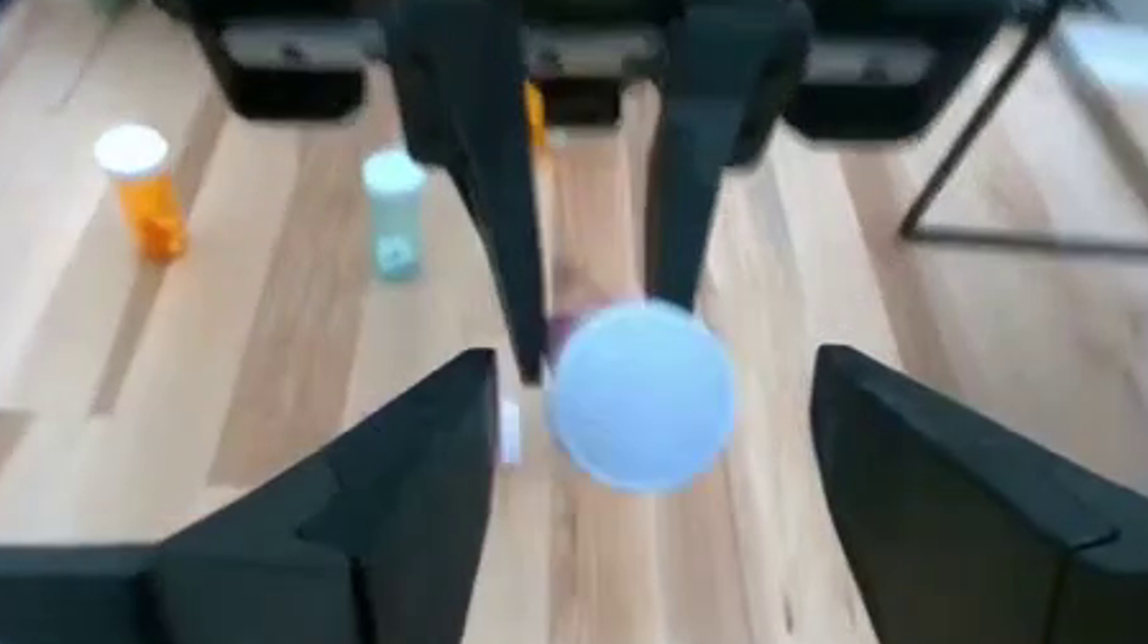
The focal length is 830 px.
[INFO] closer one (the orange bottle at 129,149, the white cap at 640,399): the white cap
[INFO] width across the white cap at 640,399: 25 mm
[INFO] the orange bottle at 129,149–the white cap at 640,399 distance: 306 mm
